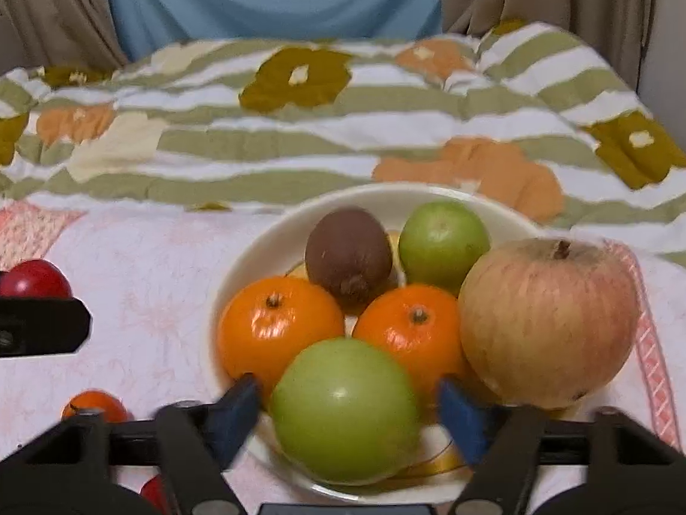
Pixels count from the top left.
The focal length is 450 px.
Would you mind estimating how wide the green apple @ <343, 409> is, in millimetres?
46 mm.
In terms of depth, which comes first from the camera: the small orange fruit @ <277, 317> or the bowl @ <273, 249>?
The small orange fruit.
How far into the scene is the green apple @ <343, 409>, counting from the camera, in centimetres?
12.7 cm.
